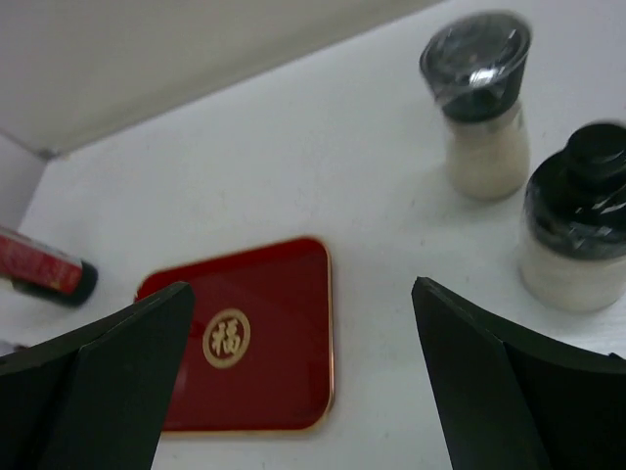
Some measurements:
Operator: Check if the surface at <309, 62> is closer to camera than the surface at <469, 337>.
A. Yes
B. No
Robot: B. No
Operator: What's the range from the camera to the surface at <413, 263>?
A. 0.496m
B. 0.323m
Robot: B. 0.323m
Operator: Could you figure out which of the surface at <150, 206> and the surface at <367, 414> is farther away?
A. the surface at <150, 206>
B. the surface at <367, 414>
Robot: A. the surface at <150, 206>
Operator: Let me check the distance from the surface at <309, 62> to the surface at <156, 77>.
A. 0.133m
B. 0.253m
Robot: B. 0.253m
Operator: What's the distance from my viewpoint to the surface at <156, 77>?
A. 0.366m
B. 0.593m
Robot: B. 0.593m
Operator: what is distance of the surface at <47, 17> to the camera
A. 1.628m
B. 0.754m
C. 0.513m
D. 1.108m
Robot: C. 0.513m
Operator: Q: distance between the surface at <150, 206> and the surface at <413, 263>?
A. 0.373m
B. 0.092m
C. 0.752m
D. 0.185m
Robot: A. 0.373m
